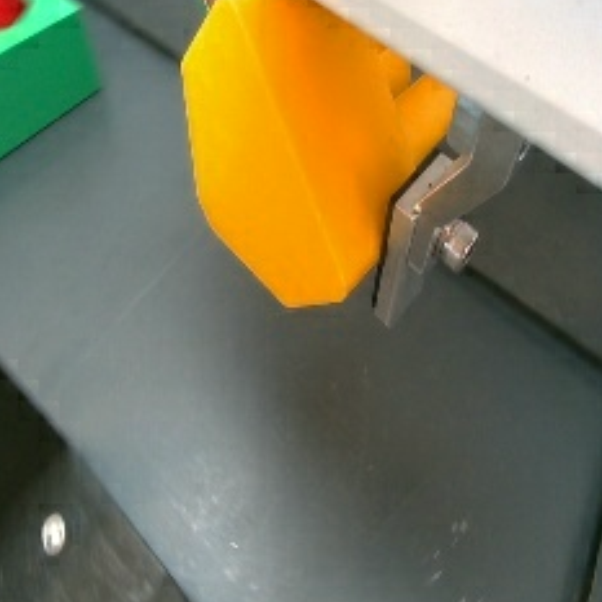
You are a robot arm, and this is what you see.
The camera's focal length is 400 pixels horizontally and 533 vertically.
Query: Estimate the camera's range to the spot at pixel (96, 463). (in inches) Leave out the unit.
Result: 7.8
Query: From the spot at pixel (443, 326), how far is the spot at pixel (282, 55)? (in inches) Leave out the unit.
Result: 6.8
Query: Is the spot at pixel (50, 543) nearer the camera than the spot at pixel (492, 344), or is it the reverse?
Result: spot at pixel (50, 543)
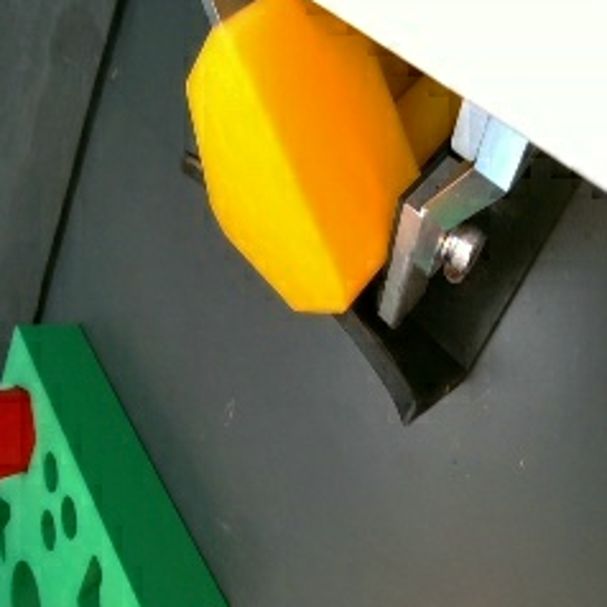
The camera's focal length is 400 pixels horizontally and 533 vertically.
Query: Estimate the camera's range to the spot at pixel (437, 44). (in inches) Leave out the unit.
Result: 2.9
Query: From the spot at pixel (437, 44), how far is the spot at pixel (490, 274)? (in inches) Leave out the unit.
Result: 4.3
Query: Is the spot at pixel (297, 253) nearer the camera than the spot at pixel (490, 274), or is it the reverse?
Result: spot at pixel (297, 253)
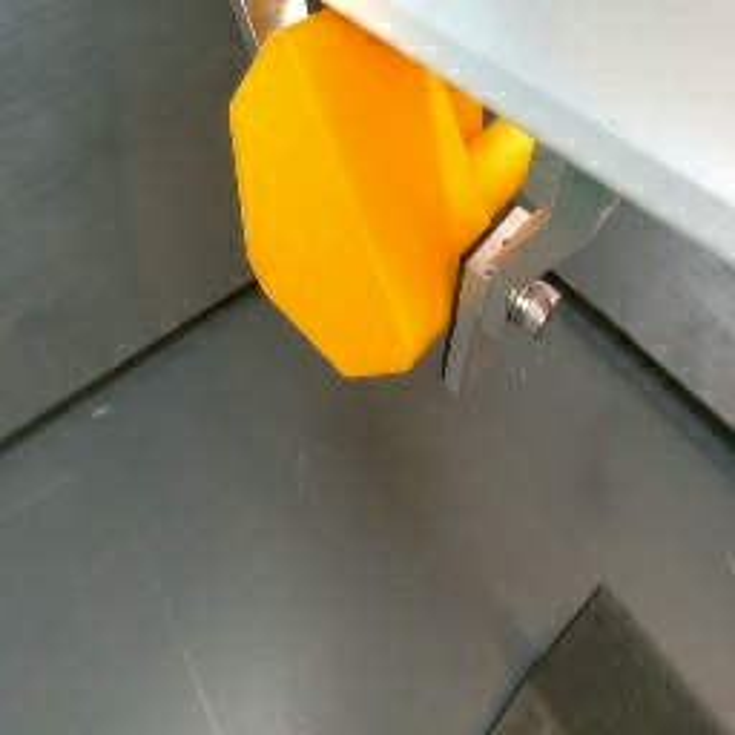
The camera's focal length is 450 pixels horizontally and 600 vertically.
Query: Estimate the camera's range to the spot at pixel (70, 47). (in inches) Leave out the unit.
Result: 8.4
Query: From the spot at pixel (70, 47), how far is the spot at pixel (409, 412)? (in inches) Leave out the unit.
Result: 8.4
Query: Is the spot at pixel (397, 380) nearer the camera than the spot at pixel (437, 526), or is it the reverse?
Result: spot at pixel (437, 526)
